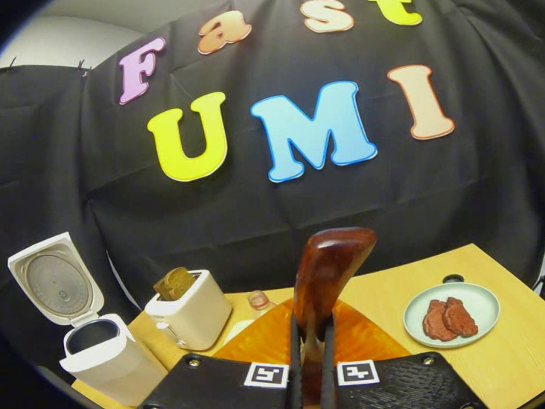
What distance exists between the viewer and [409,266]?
58.6cm

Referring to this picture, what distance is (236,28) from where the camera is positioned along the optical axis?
2.199 feet

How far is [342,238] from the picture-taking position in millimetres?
77

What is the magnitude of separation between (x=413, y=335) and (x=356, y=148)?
0.578 metres

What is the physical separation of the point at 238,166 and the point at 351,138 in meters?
0.364

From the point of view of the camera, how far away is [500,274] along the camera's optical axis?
0.349 m

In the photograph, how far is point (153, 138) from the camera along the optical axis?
792mm

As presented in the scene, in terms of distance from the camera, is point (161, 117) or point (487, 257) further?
point (161, 117)

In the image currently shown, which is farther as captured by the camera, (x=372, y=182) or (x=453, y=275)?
(x=372, y=182)

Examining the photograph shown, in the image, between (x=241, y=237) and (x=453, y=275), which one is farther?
(x=241, y=237)

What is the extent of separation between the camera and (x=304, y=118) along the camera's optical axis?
0.680 meters

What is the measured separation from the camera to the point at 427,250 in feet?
2.115

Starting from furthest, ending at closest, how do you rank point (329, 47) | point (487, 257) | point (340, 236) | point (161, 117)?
point (161, 117), point (329, 47), point (487, 257), point (340, 236)

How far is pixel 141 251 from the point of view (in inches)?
35.68

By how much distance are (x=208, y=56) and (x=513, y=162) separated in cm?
112.7

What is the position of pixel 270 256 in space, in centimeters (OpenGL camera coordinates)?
(-0.9, -20.0, -79.6)

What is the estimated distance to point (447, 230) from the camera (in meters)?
0.615

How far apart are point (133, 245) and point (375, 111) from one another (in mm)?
1090

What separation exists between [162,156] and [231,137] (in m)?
0.279

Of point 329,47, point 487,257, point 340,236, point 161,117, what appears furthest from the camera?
point 161,117

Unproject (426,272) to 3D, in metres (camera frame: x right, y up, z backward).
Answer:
(0.405, -0.214, -0.522)

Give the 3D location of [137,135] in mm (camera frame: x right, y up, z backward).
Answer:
(-544, 293, -799)

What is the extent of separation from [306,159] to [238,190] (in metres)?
0.246
